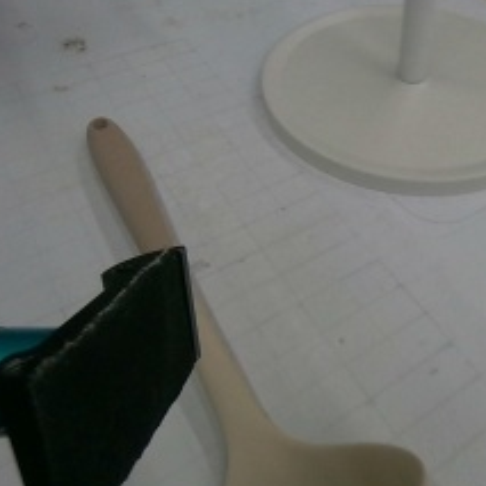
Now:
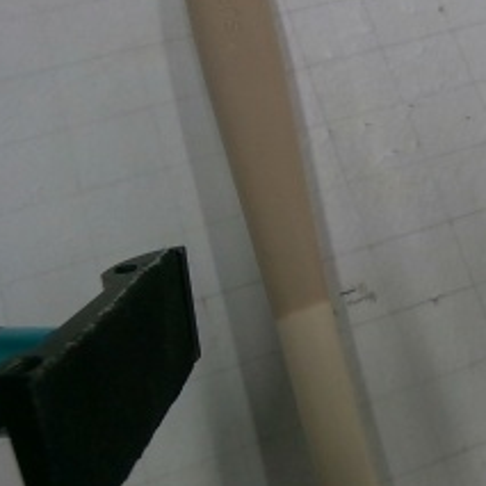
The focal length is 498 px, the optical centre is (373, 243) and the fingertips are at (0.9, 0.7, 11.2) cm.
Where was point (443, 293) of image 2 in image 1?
[245, 255]
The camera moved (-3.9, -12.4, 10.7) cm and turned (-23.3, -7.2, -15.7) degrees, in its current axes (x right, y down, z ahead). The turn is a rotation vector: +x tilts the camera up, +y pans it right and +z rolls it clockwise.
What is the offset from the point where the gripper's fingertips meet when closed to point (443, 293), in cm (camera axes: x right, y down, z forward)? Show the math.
In image 1: (245, 255)
Lens distortion: small
Without the rotation = (245, 255) rotated by (23.3, 7.2, 15.7) degrees = (332, 17)
Disparity in y = 17 − 293 = -276 px
Pixels from centre = 17 − 243 = -226 px
Depth = (focal length × move down − pixels from centre × move ahead) ÷ disparity = (498 × (-12.4) − (-226) × 10.7) ÷ (-276) = (-6175.2 − (-2418.2)) ÷ (-276) = -3757 ÷ (-276) = 13.6 cm
Right of the camera = (x − centre x) × depth ÷ focal length = (443 − 373) × 13.6 ÷ 498 = 1.9 cm
Down from the camera = (y − centre y) × depth ÷ focal length = (293 − 243) × 13.6 ÷ 498 = 1.4 cm
Offset = (right, down, depth) − fingertips = (1.9, 1.4, 13.6) − (0.9, 0.7, 11.2) = (1.0, 0.7, 2.4) cm
Between the fingers? no
